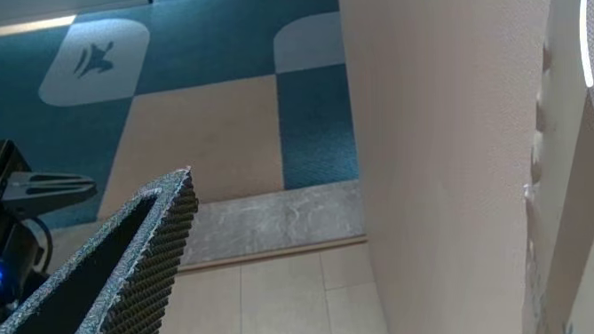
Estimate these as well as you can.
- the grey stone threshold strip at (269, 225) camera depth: 149 cm
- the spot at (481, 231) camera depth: 35 cm
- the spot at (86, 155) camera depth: 198 cm
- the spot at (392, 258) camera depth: 87 cm
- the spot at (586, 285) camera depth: 12 cm
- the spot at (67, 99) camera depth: 234 cm
